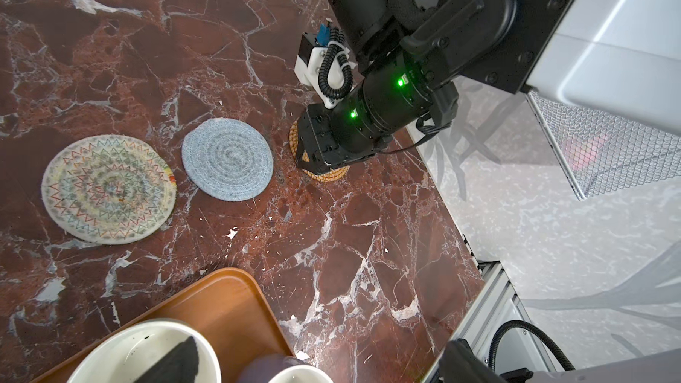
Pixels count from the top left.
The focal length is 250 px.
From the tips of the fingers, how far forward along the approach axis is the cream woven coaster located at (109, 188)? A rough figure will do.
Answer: Approx. 17 centimeters.
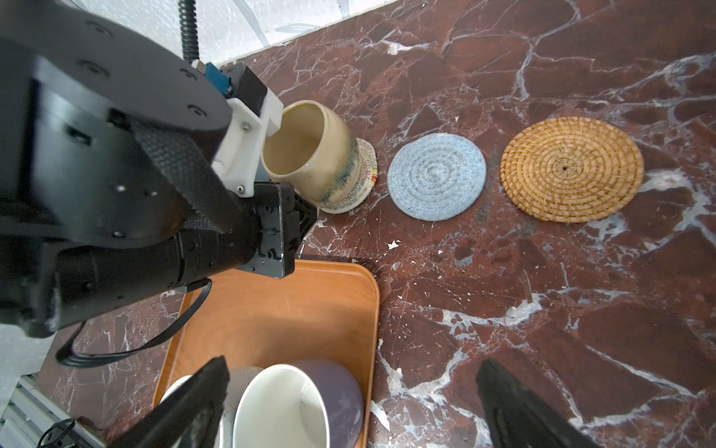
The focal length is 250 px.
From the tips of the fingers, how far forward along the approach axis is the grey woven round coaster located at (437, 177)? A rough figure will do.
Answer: Approx. 22 centimeters.
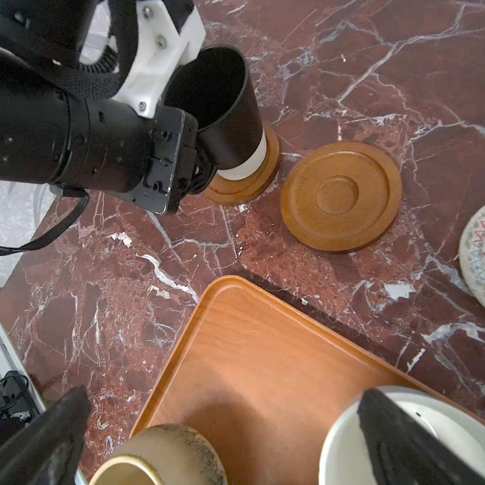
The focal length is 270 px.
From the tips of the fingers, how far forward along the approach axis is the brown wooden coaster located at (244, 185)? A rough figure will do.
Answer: Approx. 25 centimeters.
